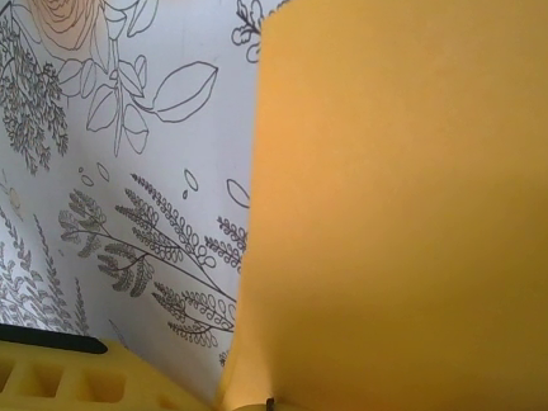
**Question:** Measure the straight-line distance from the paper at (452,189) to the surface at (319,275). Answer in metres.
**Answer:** 0.024

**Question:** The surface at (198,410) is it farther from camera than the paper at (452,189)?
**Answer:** yes

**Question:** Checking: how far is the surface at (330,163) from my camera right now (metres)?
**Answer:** 0.065

